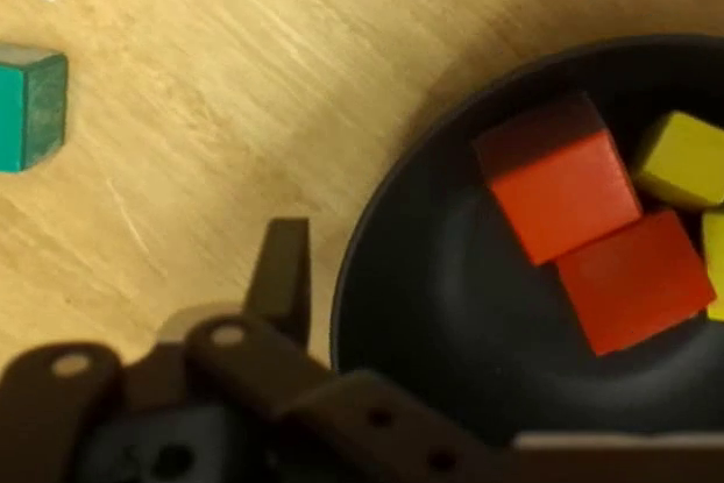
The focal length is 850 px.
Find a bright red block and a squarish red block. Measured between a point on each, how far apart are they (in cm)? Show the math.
Bright red block: pixel (637, 283), depth ≈ 26.0 cm
Squarish red block: pixel (548, 155), depth ≈ 24.3 cm
Gap across the image ≈ 4.9 cm
Depth gap = 26.0 - 24.3 = 1.7 cm
Total distance = √(gap across the image² + depth gap²) = √(4.9² + 1.7²) = 5.2 cm
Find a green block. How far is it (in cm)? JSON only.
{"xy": [5, 77], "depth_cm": 24.9}
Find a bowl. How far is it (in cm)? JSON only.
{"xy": [455, 321], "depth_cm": 29.0}
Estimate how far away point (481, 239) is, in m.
0.287
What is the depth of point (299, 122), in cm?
28.5
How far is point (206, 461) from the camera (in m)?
0.115
